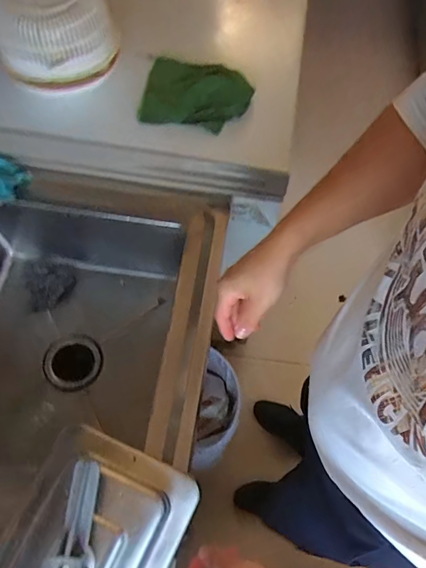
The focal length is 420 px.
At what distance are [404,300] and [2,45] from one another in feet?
2.375

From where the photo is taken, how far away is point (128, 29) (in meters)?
0.925

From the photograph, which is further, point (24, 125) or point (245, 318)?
point (24, 125)

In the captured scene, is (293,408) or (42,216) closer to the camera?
(42,216)

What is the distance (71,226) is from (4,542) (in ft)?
1.823

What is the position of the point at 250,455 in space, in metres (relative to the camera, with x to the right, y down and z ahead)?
(0.128, 0.586, 1.346)

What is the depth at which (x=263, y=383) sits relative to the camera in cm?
145.9

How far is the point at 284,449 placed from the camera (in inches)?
53.63

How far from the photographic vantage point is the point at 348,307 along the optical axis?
39.7 cm

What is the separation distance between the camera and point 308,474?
0.639m

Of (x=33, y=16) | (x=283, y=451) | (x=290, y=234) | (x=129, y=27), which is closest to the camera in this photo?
(x=290, y=234)

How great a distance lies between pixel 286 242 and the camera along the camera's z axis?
1.563 feet

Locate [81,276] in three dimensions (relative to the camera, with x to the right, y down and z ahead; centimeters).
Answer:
(-29.0, -1.0, 95.4)

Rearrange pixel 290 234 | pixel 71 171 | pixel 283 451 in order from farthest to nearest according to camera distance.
pixel 283 451 > pixel 71 171 > pixel 290 234

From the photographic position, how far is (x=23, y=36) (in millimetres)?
719

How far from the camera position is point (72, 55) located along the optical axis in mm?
773

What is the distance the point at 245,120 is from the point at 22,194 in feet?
1.431

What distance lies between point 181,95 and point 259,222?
0.264 m

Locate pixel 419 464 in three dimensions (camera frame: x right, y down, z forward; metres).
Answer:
(0.138, 0.120, 0.258)

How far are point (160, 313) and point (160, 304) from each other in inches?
1.24

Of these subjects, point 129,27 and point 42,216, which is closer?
point 42,216

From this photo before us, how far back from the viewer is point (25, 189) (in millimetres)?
805

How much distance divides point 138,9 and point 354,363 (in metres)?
0.908
